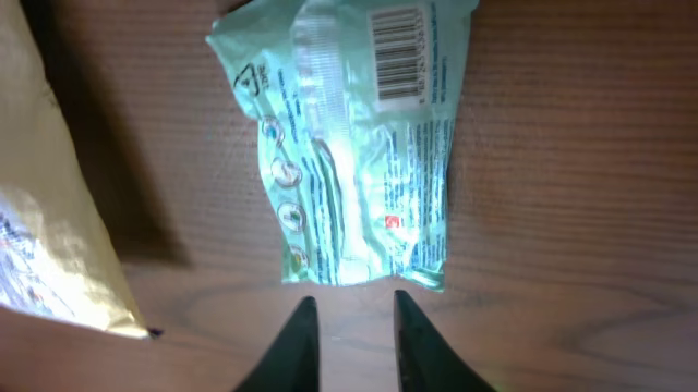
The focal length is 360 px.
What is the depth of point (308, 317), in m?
0.08
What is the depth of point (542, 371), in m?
0.22
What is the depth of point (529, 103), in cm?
12.8
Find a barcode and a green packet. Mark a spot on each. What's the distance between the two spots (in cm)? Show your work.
Barcode: at (398, 31), depth ≈ 9.6 cm
Green packet: at (345, 66), depth ≈ 10.1 cm
Offset across the image ≈ 1.7 cm
Depth offset = 10.1 - 9.6 = 0.5 cm
Distance = √(offset across the image² + depth offset²) = √(1.7² + 0.5²) = 1.8 cm
